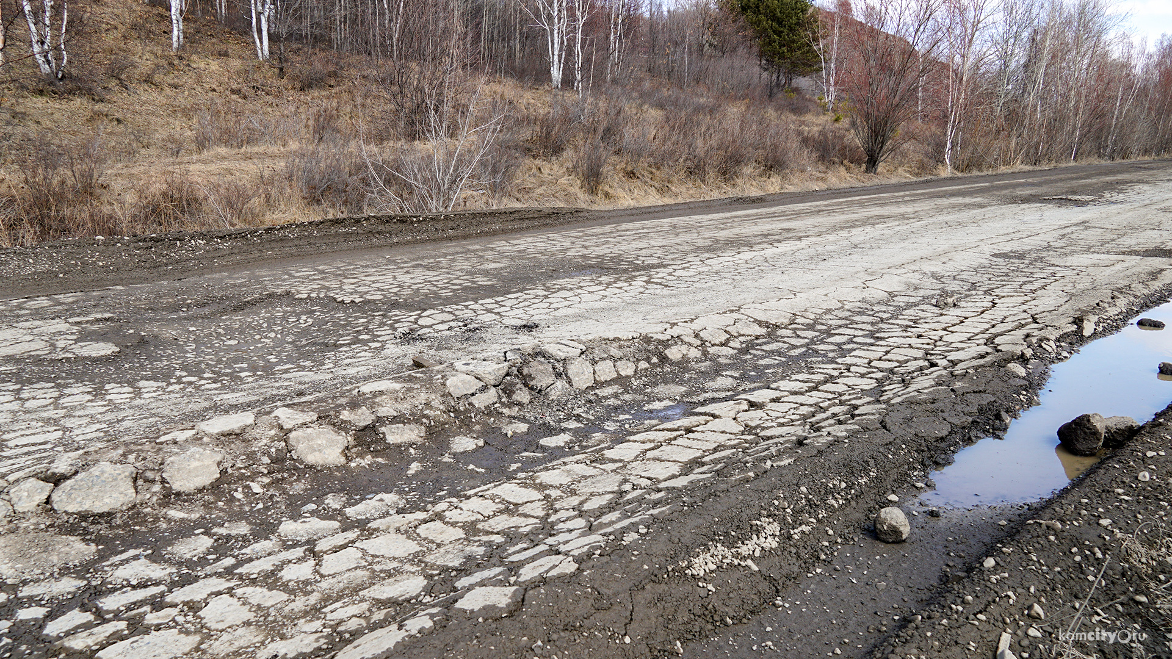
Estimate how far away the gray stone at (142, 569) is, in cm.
251.8
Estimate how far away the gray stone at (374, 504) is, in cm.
298.8
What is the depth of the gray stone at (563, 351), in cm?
461.3
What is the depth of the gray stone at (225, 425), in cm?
337.7
